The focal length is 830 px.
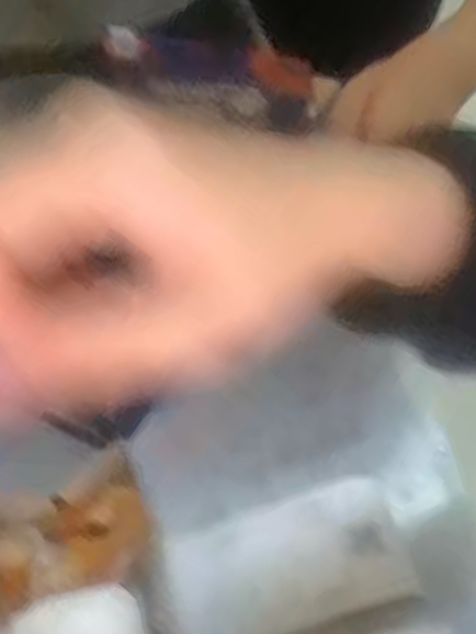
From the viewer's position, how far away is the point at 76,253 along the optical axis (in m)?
0.204

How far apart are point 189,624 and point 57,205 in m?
0.396

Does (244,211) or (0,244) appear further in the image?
(244,211)

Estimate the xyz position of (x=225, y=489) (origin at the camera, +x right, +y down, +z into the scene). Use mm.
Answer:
(-8, 119, 587)

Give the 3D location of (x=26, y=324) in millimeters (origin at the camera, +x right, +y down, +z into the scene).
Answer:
(-51, 2, 204)

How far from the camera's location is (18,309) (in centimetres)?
20.3

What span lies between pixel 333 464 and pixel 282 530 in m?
0.057

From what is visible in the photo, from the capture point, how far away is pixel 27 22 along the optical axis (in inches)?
33.74

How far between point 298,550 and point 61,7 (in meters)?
0.617

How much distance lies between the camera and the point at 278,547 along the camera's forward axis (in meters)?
0.550

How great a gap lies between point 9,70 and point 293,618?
513 mm

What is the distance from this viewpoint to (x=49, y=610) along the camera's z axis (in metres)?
0.505

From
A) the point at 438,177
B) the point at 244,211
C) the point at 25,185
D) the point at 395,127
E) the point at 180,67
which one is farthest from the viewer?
the point at 180,67

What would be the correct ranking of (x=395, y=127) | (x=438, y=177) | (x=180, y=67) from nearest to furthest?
(x=438, y=177) → (x=395, y=127) → (x=180, y=67)

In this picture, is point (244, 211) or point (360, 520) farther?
point (360, 520)

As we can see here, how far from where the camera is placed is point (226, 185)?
0.227 metres

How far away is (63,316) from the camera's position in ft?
0.674

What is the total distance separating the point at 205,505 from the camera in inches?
22.91

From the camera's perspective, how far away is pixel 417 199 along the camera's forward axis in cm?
25.8

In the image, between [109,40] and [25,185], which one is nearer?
[25,185]

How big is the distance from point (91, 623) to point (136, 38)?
1.360ft

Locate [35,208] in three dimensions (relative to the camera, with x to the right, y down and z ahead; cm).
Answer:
(-4.9, -2.6, 20.0)
